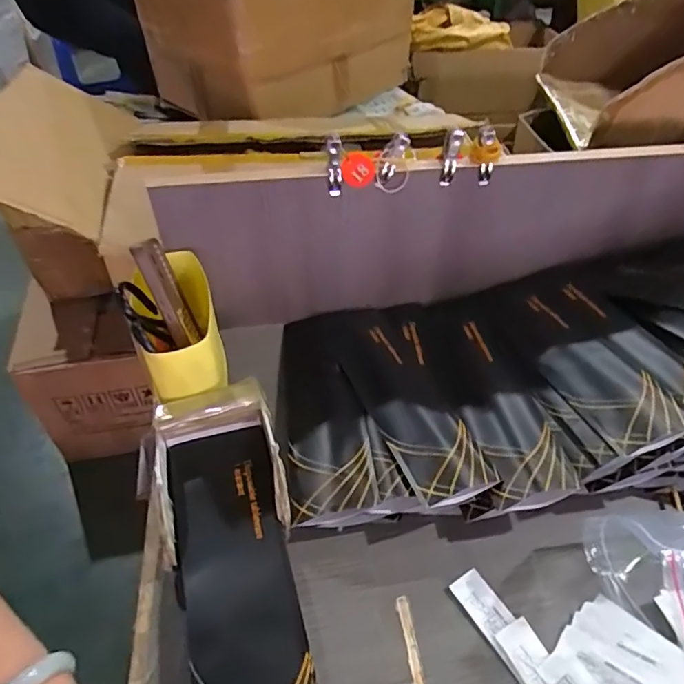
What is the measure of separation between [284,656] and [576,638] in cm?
22.3

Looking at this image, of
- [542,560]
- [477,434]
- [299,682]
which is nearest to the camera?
[299,682]

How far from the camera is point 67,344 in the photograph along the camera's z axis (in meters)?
1.30

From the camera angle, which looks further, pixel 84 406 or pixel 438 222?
pixel 84 406

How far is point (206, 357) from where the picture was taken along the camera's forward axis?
495mm

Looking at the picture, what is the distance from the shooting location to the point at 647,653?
0.40 metres

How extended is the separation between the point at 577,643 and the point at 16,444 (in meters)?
1.42

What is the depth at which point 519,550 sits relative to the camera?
470 millimetres

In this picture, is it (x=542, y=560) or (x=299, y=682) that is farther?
(x=542, y=560)

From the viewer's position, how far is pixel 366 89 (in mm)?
1094

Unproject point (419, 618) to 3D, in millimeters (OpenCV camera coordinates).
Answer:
(62, 221, 438)

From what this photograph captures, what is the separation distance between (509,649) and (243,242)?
458mm

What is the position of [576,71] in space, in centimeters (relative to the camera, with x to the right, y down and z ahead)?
(43.9, -50.8, 96.2)

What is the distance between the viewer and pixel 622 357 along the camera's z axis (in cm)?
51.7

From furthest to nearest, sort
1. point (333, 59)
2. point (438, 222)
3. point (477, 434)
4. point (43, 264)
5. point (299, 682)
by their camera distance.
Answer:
point (43, 264), point (333, 59), point (438, 222), point (477, 434), point (299, 682)

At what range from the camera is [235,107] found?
41.55 inches

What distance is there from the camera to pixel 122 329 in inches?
46.78

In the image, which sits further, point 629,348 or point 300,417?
point 300,417

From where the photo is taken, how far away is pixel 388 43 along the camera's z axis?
3.336ft

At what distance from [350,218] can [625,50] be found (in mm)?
723

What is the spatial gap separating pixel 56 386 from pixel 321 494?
0.88 metres

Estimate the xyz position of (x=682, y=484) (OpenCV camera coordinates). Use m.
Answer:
(0.314, 0.131, 0.485)

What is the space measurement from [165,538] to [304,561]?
11.6cm
